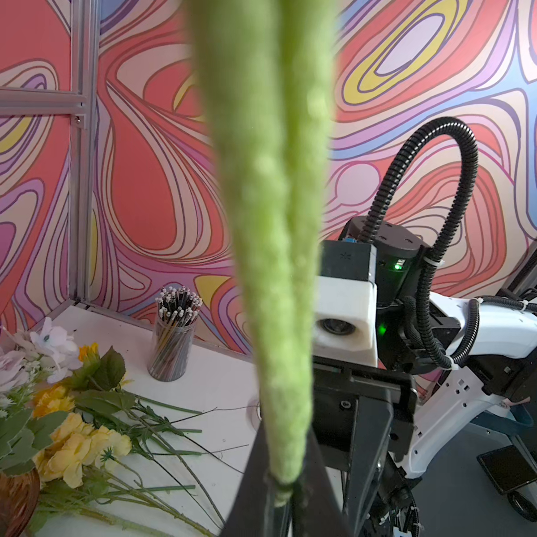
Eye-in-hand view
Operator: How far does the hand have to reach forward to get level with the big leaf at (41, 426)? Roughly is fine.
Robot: roughly 137mm
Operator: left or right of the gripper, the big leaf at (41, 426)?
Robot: left
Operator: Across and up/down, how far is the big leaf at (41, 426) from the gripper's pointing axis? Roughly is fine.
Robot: left: 240mm, down: 184mm
